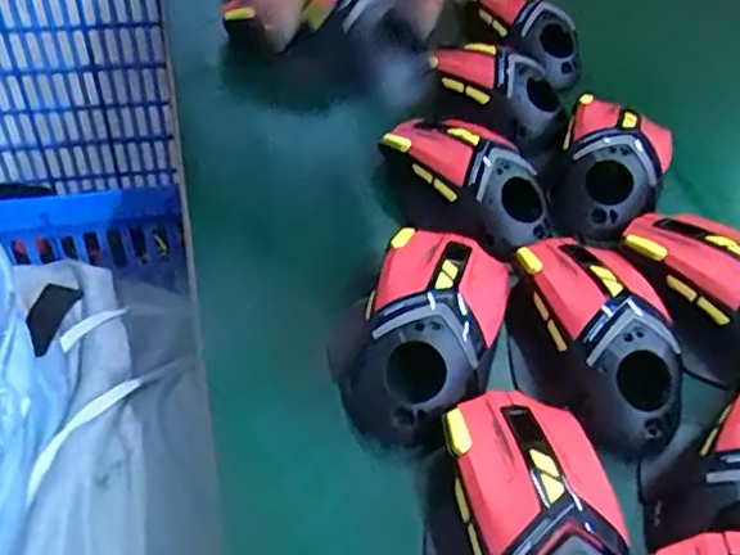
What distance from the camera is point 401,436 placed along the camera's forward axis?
12.17 inches

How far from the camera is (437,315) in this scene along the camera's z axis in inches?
12.66

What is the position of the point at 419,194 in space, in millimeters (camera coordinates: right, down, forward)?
(28, -48, 413)

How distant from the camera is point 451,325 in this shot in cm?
32.3

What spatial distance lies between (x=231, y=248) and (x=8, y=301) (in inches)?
5.14

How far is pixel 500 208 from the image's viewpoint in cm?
39.0

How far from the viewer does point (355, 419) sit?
324 millimetres

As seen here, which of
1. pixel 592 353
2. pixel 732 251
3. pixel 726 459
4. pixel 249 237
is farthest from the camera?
pixel 249 237

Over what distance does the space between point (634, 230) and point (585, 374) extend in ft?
0.36

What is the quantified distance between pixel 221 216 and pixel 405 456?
188 mm

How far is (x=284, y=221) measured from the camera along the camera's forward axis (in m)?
0.42

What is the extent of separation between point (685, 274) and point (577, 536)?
160mm

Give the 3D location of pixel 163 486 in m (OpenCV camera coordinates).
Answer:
(-0.110, 0.111, 0.381)

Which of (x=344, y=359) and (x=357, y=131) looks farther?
(x=357, y=131)

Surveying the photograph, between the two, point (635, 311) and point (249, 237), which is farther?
point (249, 237)

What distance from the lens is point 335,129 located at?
44.3 centimetres

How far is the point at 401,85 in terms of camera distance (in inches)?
12.86

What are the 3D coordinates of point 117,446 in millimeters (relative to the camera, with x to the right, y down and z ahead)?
(-142, 95, 403)

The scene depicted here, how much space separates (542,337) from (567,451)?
0.07m

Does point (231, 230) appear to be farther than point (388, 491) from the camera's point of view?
Yes

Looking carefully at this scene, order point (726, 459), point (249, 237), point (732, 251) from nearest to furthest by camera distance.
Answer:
1. point (726, 459)
2. point (732, 251)
3. point (249, 237)

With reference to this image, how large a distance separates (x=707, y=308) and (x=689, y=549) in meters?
0.13

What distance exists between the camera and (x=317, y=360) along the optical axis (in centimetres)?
34.7
